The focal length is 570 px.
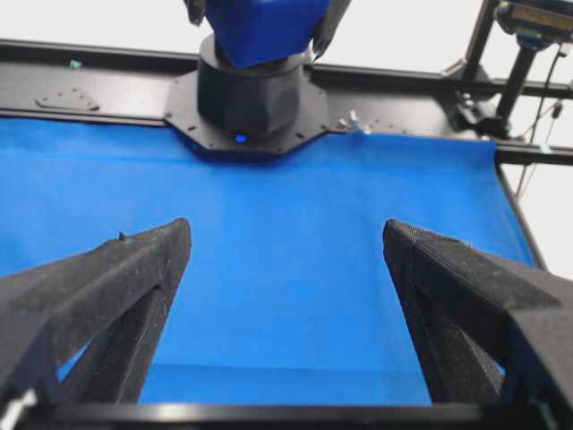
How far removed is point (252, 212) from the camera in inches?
23.93

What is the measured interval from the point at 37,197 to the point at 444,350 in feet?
1.809

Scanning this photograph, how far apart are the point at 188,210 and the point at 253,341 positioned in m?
0.172

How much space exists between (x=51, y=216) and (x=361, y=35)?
580 mm

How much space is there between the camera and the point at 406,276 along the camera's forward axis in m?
0.145

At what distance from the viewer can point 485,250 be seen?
0.595 metres

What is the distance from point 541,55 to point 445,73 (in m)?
0.216

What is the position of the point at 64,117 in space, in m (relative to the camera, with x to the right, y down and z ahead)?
(-0.256, -0.112, 0.683)

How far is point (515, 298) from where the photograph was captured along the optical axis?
0.321 feet

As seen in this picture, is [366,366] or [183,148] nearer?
[366,366]

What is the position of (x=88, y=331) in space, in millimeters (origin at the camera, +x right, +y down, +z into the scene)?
(-33, 21, 100)

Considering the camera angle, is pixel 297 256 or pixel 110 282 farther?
pixel 297 256

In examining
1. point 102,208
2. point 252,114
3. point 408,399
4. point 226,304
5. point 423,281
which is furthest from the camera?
point 252,114

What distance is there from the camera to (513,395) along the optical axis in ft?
0.292

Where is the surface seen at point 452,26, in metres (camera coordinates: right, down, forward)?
(0.301, -0.316, 0.975)

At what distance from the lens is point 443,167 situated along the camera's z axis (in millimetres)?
687

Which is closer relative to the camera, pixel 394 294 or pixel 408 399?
pixel 408 399

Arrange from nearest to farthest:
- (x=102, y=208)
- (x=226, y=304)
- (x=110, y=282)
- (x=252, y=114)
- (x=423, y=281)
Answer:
(x=110, y=282), (x=423, y=281), (x=226, y=304), (x=102, y=208), (x=252, y=114)

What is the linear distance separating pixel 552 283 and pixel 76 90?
0.737 m

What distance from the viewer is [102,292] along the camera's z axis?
0.348 ft

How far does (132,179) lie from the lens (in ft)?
2.060

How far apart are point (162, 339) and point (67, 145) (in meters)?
0.288

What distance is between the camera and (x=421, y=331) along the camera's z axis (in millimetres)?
135
